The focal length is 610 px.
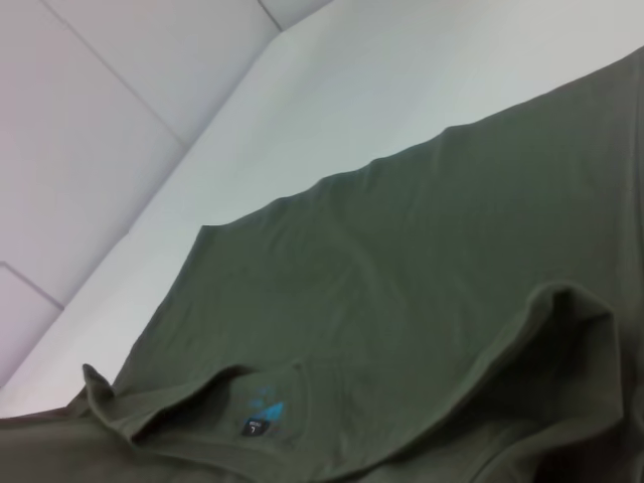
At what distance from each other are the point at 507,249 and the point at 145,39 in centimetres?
94.7

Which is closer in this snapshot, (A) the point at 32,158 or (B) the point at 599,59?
(B) the point at 599,59

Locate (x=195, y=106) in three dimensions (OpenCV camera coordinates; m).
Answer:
(-0.259, -0.270, 1.200)

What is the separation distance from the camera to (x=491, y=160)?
46.7cm

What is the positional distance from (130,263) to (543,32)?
638 millimetres

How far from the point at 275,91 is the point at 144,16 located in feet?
0.995

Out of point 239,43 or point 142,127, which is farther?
point 239,43

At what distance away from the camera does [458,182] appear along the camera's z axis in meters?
0.474

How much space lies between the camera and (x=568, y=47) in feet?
1.705

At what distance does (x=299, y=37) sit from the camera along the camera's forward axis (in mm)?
1208

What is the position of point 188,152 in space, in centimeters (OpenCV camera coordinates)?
(-26.1, -17.2, 114.9)

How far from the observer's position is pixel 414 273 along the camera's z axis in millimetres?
433

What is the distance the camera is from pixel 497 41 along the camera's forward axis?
614 mm

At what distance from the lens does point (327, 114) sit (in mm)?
794

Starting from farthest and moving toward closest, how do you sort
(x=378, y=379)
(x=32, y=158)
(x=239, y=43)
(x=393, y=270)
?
(x=239, y=43) → (x=32, y=158) → (x=393, y=270) → (x=378, y=379)

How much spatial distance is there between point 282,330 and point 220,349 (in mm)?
73

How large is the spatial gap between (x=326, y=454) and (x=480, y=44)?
0.458 meters

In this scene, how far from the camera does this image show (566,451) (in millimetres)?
274

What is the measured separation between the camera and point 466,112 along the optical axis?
0.555 metres

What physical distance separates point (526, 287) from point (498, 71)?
284mm

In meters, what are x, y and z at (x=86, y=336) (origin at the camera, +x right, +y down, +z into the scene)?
(-0.317, 0.122, 0.807)

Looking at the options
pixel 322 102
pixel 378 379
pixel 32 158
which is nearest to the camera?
pixel 378 379

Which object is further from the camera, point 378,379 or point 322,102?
point 322,102
